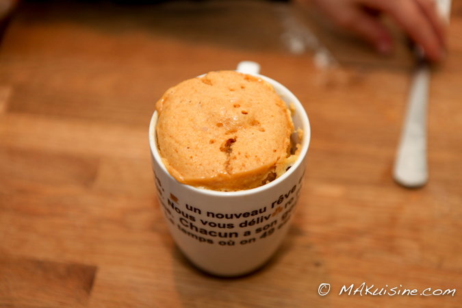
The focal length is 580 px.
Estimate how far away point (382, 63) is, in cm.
48.5
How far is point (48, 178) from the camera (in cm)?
40.0
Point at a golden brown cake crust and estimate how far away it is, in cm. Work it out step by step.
Pixel: (224, 132)
Edges: (157, 122), (290, 142)
Span in pixels = sqrt((290 - 157)^2 + (142 - 122)^2) = 134 px
Physical span ≈ 7.0 cm
Distance from the camera = focal length * physical span / span in pixels = 580 * 7.0 / 134 = 30.3 cm
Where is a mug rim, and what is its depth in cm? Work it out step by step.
Pixel: (259, 188)
Edges: (161, 168), (309, 126)
Span in pixels = sqrt((309 - 161)^2 + (168 - 126)^2) = 154 px
Physical span ≈ 8.4 cm
Distance from the camera = focal length * physical span / span in pixels = 580 * 8.4 / 154 = 31.6 cm
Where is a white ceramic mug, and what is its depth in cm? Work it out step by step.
Pixel: (233, 212)
Edges: (190, 259), (305, 113)
Span in pixels = sqrt((305 - 190)^2 + (259 - 113)^2) = 186 px
Physical span ≈ 10.0 cm
Distance from the camera = focal length * physical span / span in pixels = 580 * 10.0 / 186 = 31.2 cm
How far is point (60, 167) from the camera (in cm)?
40.5
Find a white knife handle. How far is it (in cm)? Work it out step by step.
Pixel: (414, 133)
Edges: (408, 185), (422, 62)
Span in pixels = sqrt((422 - 408)^2 + (185 - 62)^2) = 124 px
Physical span ≈ 9.0 cm
Distance from the camera = focal length * physical span / span in pixels = 580 * 9.0 / 124 = 42.1 cm
